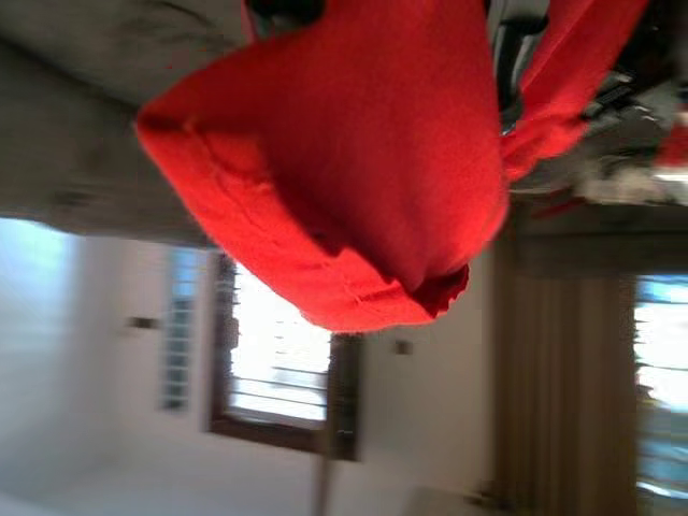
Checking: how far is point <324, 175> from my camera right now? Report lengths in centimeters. 8.9 cm
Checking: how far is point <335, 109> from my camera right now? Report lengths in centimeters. 8.7 cm
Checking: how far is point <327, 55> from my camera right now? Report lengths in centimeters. 8.3 cm
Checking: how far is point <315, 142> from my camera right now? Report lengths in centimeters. 8.7 cm
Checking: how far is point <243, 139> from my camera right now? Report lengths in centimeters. 7.9 cm
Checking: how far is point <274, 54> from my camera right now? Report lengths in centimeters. 8.2 cm
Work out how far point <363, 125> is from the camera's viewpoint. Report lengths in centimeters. 8.9 cm
